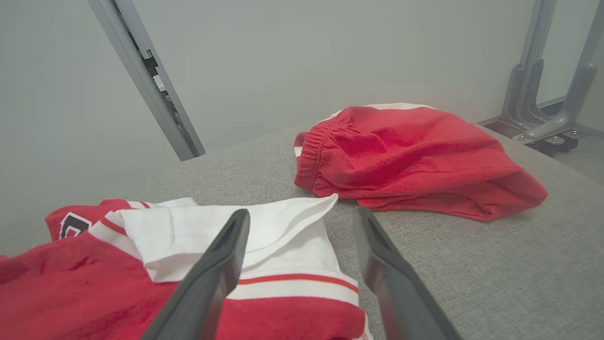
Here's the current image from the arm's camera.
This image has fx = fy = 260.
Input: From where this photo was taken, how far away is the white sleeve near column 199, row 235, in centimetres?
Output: That's 14.2 centimetres.
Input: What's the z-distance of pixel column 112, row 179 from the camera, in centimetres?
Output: It's 64.1 centimetres away.
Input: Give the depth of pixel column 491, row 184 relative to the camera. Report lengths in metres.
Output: The depth is 0.177 metres.
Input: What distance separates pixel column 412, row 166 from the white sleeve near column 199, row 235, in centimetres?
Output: My estimate is 16.1 centimetres.
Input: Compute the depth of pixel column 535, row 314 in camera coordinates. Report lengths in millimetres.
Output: Pixel column 535, row 314 sits about 131 millimetres away.
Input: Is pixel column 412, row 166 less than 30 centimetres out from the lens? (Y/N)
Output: Y
